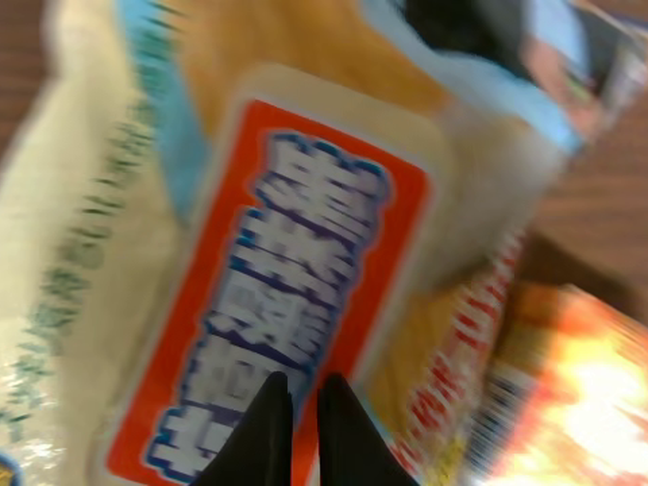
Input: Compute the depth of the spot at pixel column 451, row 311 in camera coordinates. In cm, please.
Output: 12.3 cm
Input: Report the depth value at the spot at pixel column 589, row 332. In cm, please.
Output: 11.7 cm
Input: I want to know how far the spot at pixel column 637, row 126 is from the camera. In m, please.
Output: 0.149 m
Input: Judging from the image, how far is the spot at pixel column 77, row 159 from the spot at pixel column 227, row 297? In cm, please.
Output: 5.4 cm
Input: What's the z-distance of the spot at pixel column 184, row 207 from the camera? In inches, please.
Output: 4.6 in
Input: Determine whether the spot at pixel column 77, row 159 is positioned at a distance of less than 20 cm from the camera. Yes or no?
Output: Yes
